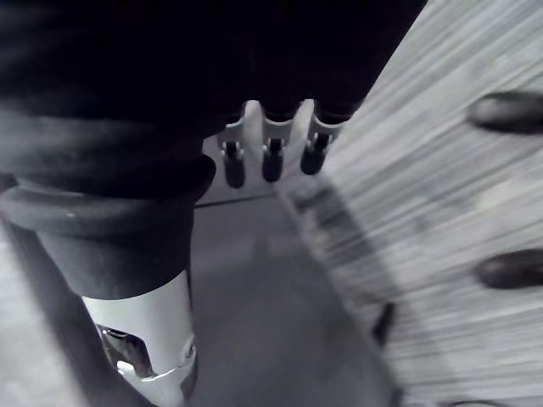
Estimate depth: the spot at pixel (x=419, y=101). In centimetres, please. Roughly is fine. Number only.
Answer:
49
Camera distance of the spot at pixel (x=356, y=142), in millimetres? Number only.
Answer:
574
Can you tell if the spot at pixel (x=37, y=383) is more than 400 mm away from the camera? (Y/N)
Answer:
N.
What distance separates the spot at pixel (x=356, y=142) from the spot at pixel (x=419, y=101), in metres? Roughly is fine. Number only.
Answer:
0.14
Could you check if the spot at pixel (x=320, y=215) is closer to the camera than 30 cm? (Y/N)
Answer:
N.
